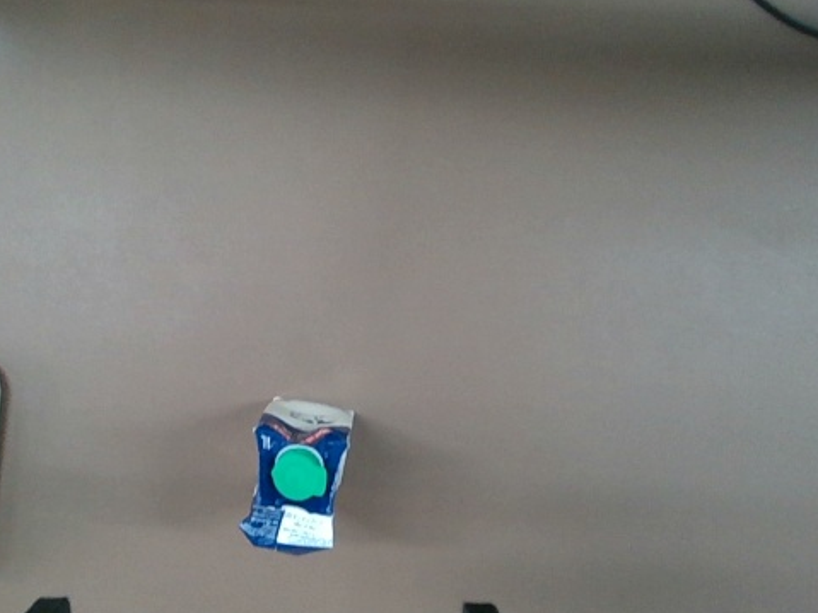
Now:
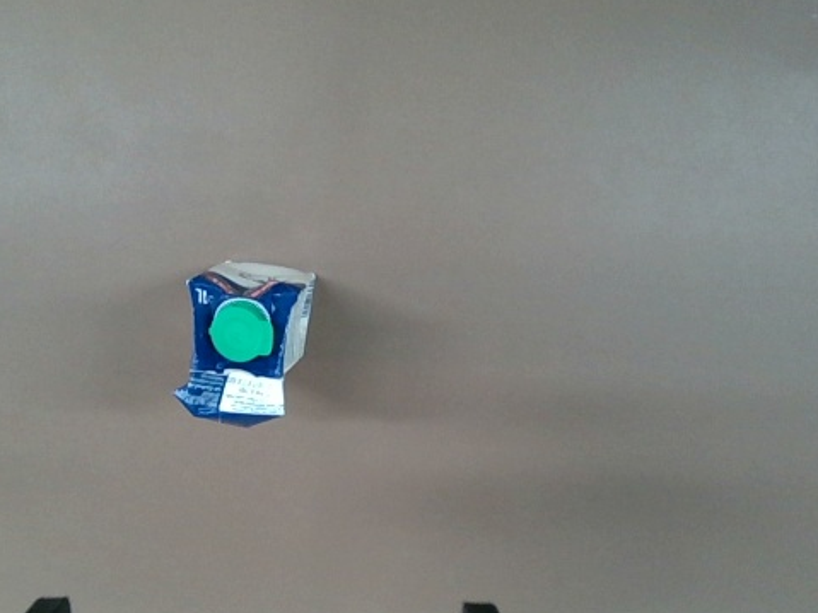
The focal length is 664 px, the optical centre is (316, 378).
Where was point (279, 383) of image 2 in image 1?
[329, 519]
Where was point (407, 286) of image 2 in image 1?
[436, 424]
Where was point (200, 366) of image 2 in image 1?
[262, 502]
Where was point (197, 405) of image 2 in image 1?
[257, 536]
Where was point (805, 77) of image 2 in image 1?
[782, 256]
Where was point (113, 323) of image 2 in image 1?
[172, 448]
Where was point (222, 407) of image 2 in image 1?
[279, 539]
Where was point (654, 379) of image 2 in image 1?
[663, 515]
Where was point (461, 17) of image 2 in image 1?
[485, 200]
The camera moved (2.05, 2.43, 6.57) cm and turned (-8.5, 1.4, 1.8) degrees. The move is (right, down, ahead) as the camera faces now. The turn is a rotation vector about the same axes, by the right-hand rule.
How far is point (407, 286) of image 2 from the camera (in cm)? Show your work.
Same point in image 1: (436, 424)
Lens distortion: small
Corrected for the turn = (436, 424) rotated by (8.5, -1.4, -1.8) degrees = (419, 322)
Shift in y = 322 − 286 = 36 px
Pixels from centre = 322 − 378 = -56 px
Depth = (focal length × move down − pixels from centre × move ahead) ÷ shift = (664 × 2.43 − (-56) × 6.57) ÷ 36 = (1613.52 − (-367.92)) ÷ 36 = 1981.44 ÷ 36 = 55.0 cm
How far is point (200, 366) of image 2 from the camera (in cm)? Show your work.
Same point in image 1: (262, 502)
Lens distortion: small
Corrected for the turn = (262, 502) rotated by (8.5, -1.4, -1.8) degrees = (249, 404)
Shift in x = 249 − 200 = 49 px
Pixels from centre = 249 − 316 = -67 px
Depth = (focal length × move right − pixels from centre × move ahead) ÷ shift = (664 × 2.05 − (-67) × 6.57) ÷ 49 = (1361.2 − (-440.19)) ÷ 49 = 1801.39 ÷ 49 = 36.8 cm
